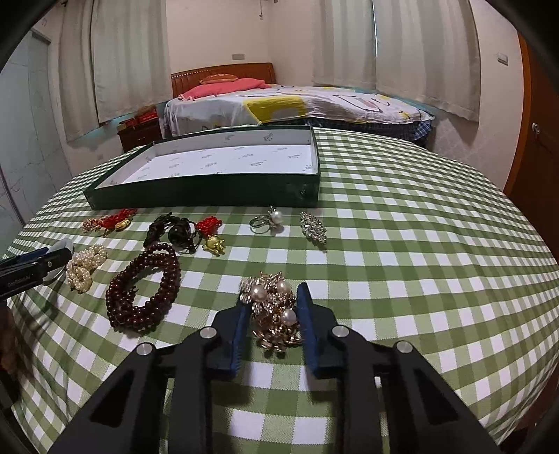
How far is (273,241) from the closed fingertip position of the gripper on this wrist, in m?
0.055

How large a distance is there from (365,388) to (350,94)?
4.931ft

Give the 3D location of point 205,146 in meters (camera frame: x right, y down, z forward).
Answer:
(-0.131, -0.181, 0.375)

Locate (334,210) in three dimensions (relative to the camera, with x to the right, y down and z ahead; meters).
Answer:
(0.059, -0.028, 0.199)

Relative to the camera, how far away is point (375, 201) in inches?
8.26

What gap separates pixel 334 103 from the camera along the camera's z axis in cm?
69.0

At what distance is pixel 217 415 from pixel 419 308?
0.446ft

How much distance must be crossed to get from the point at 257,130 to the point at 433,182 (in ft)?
1.018

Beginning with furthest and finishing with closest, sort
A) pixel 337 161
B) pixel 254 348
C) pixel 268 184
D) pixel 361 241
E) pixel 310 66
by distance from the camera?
1. pixel 310 66
2. pixel 337 161
3. pixel 268 184
4. pixel 361 241
5. pixel 254 348

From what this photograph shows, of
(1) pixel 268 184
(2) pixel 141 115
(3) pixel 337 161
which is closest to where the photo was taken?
(1) pixel 268 184

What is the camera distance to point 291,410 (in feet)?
0.257

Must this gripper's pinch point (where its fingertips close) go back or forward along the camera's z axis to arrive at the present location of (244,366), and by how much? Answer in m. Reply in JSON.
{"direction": "back", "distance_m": 0.031}

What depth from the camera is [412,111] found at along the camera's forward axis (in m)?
0.984

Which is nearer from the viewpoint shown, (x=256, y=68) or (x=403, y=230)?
(x=403, y=230)

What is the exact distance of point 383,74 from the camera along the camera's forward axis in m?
1.179

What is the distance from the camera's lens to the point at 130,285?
140 millimetres

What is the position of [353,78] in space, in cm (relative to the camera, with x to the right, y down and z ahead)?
(71.9, -142.9, 140.4)

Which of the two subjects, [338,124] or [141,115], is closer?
[338,124]

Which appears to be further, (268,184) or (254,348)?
(268,184)

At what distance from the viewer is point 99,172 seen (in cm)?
41.8

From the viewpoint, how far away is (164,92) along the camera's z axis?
5.762 feet

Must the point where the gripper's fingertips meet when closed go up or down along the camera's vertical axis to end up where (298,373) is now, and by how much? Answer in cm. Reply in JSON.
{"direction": "down", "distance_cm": 3.2}

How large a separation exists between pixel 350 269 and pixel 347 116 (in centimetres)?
83.4

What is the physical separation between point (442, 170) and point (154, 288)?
18.41 inches

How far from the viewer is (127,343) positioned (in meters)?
0.104

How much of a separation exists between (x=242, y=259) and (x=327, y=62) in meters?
2.296

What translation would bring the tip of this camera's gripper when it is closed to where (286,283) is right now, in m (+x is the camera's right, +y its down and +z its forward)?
(0.007, -0.010, 0.001)
